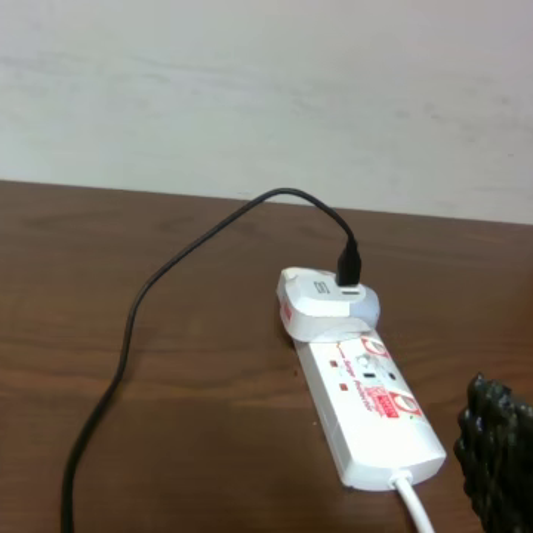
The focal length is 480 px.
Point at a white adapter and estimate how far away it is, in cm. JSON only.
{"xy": [387, 449], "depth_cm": 27.5}
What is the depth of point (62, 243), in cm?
47.6
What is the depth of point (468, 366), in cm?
38.4
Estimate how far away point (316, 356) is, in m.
0.331
